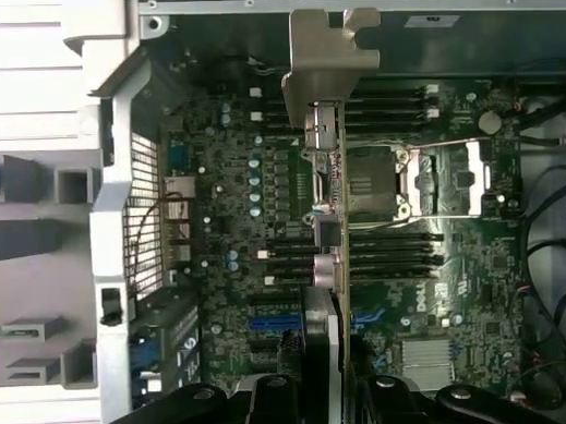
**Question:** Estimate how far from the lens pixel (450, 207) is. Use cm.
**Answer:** Somewhere near 36.7cm.

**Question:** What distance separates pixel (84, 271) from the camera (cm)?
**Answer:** 39.1cm, roughly.

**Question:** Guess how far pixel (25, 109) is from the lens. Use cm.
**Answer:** Close to 39.7cm.

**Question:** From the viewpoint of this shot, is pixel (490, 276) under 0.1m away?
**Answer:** no

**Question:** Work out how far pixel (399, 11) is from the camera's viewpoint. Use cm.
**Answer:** Close to 22.3cm.

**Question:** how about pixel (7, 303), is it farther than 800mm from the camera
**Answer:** no

